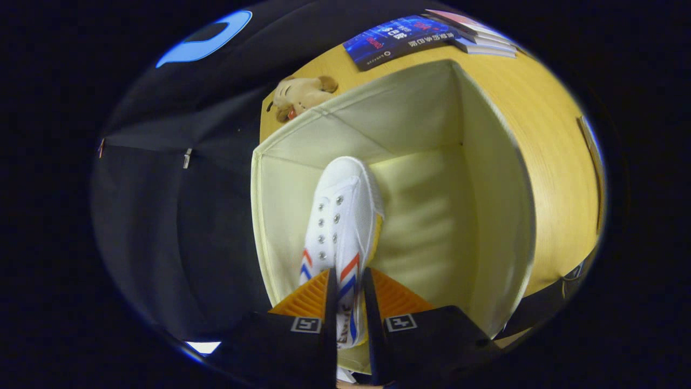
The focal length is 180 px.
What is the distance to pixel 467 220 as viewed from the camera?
0.193m

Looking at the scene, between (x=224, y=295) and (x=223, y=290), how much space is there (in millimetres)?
25

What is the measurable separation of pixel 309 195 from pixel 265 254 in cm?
9.3

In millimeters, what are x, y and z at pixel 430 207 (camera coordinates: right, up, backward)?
(106, -9, -220)

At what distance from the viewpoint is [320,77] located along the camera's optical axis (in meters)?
0.305

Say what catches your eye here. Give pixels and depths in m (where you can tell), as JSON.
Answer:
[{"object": "wooden worktop", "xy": [556, 178]}, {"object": "plush toy", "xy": [299, 94], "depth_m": 0.300}, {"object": "white shoe", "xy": [339, 227]}, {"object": "open box", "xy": [486, 216]}]

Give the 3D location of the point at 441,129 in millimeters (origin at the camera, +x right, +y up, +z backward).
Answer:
(95, 86, -154)

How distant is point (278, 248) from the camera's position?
6.18 inches

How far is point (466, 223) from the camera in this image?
19.3cm

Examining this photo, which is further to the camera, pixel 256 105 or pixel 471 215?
pixel 256 105

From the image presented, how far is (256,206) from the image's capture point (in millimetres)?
152

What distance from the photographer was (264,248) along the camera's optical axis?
0.484 ft

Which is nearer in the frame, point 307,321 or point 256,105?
point 307,321

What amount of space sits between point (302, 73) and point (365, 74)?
0.892 ft

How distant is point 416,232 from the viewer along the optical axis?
23.2 cm

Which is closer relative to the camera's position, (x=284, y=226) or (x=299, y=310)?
(x=299, y=310)

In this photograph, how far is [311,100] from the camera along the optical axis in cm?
29.4

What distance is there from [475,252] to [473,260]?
0.014 m
